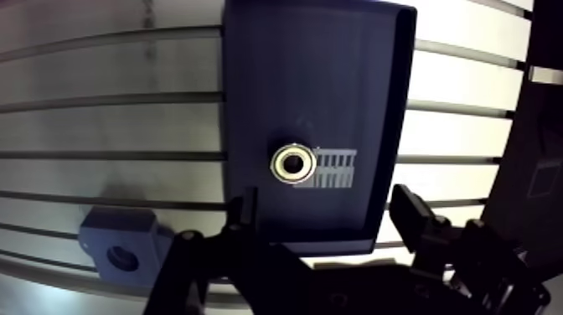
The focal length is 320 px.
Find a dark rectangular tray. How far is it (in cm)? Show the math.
Location: (318, 74)
Opposite edges: (224, 128), (401, 128)
Span in pixels = 401 − 224 = 177 px
Actual span ≈ 13.3 cm
Depth = focal length × actual span ÷ span in pixels = 320 × 13.3 ÷ 177 = 24.0 cm
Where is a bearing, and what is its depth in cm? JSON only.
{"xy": [293, 162], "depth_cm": 25.3}
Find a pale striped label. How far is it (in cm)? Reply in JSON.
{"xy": [337, 167], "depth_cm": 25.9}
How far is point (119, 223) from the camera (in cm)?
27.1
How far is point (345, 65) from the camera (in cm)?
22.2
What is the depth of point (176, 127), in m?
0.247
